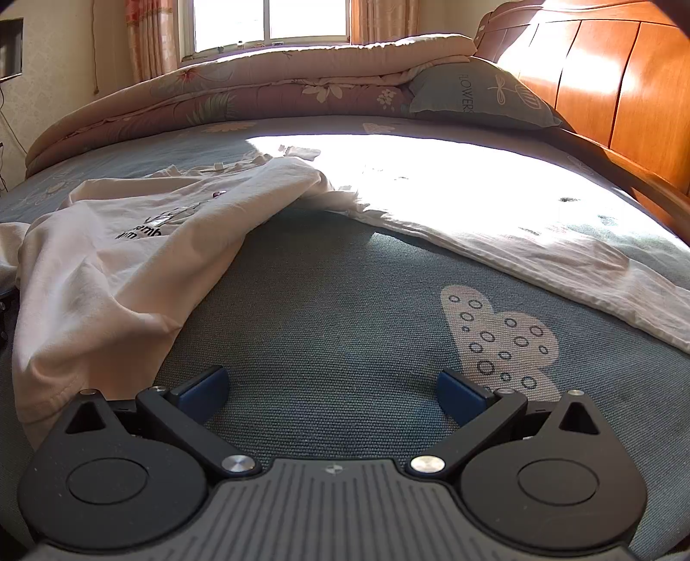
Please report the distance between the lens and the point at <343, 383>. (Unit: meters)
The depth is 0.148 m.
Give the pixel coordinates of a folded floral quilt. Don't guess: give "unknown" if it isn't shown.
<242, 95>
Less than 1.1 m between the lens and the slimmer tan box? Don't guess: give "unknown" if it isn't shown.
unknown
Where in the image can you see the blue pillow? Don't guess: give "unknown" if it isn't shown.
<479, 97>
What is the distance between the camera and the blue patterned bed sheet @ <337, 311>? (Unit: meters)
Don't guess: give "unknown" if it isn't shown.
I'd estimate 0.185 m.
